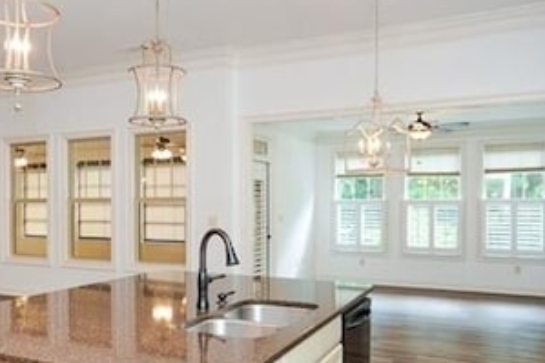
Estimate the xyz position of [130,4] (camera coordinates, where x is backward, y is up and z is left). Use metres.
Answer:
(-4.63, 1.51, 1.24)

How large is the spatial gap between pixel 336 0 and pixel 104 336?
143 inches

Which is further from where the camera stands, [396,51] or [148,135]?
[148,135]

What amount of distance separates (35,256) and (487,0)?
632 cm

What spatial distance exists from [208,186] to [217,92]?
1.07m

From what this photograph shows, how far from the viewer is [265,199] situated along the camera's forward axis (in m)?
7.92

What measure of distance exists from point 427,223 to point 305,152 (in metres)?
2.38

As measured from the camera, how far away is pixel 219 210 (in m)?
5.99

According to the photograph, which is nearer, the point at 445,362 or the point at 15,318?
the point at 15,318

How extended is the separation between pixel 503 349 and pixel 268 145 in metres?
4.18

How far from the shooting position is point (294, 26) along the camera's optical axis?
5.28 m

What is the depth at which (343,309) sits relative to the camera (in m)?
2.51

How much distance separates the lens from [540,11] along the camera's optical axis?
4.89 meters

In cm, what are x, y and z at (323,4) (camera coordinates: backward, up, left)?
(-473, 149, -41)

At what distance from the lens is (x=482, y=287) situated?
8.71 metres

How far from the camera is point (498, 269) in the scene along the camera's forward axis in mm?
8681

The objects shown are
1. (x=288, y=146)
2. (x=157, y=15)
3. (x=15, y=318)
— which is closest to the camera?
(x=15, y=318)

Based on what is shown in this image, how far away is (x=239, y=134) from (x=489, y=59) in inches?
101

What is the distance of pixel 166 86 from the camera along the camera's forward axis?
10.2 ft

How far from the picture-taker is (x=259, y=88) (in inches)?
237

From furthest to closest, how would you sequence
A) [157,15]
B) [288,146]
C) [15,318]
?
1. [288,146]
2. [157,15]
3. [15,318]

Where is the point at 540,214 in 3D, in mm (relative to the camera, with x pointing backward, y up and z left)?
(-8547, -532, -4047)
